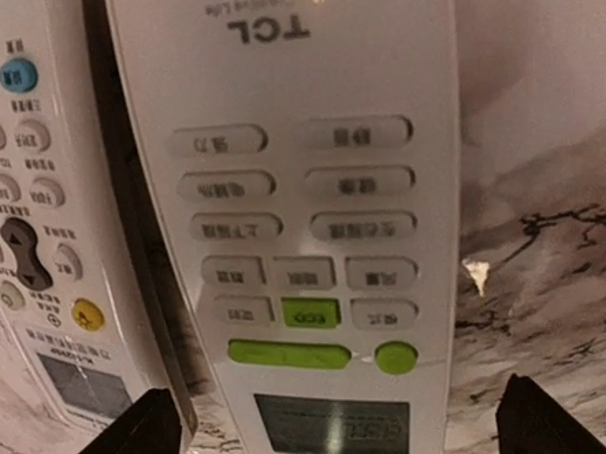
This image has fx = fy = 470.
**Question:** Which side should the gripper move toward to increase its distance from the smaller remote at pixel (12,192)?
[A] left [B] right
**Answer:** [B] right

**Question:** For the larger white remote at pixel (300,123) to end up at the smaller remote at pixel (12,192), does it shift right or left?
[A] right [B] left
**Answer:** [B] left

**Question:** To head to the smaller remote at pixel (12,192), should the larger white remote at pixel (300,123) move down or up in the image?
[A] up [B] down
**Answer:** [B] down

